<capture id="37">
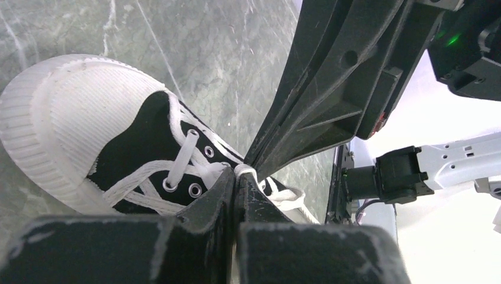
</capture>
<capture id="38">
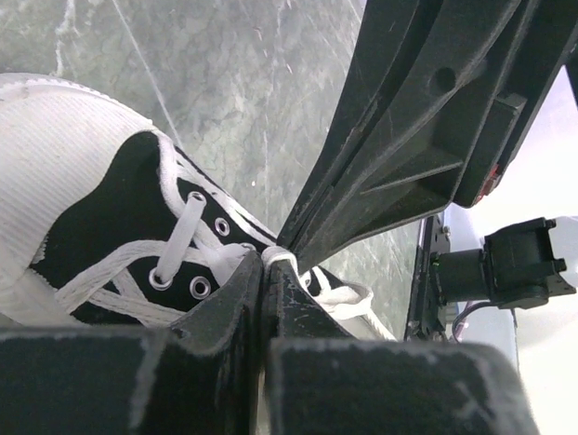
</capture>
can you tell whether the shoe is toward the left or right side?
left
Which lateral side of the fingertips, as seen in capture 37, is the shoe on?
left
